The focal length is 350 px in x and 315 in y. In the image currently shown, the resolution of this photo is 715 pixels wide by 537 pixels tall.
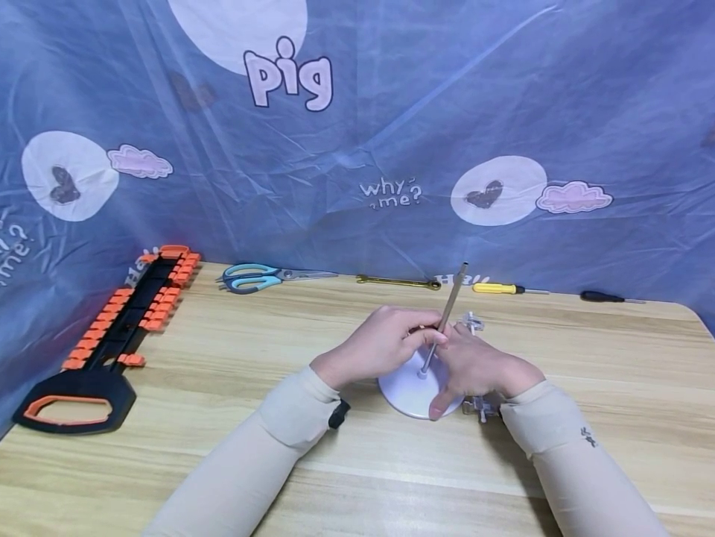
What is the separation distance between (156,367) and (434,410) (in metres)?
0.41

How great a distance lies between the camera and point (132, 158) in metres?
0.50

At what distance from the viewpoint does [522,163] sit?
436 mm

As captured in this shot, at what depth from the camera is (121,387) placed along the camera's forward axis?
47.1 centimetres

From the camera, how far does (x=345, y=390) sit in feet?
1.62

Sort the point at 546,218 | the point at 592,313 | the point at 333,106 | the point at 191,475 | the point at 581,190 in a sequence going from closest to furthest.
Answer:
the point at 191,475 < the point at 333,106 < the point at 581,190 < the point at 546,218 < the point at 592,313

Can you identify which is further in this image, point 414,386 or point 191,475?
point 414,386

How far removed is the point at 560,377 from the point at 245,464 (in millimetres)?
436

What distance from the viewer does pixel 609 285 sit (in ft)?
1.91

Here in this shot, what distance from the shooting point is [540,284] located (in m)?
0.61

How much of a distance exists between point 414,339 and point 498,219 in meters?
0.26

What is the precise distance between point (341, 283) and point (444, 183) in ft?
0.92

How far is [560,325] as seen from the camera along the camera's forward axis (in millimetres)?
564

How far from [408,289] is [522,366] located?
275 mm

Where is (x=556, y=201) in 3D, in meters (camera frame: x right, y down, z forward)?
(0.279, -0.104, 0.475)

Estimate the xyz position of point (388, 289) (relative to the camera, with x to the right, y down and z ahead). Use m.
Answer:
(0.057, 0.044, 0.636)

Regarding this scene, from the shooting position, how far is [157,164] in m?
0.51

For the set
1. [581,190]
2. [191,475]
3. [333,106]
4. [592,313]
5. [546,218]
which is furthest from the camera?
[592,313]

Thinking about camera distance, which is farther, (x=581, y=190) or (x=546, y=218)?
(x=546, y=218)

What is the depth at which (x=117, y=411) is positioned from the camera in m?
0.45

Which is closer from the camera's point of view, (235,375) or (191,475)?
(191,475)

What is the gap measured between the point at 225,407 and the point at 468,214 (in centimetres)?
45.8

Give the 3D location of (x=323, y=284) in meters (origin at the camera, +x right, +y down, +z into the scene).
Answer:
(-0.062, 0.034, 0.639)
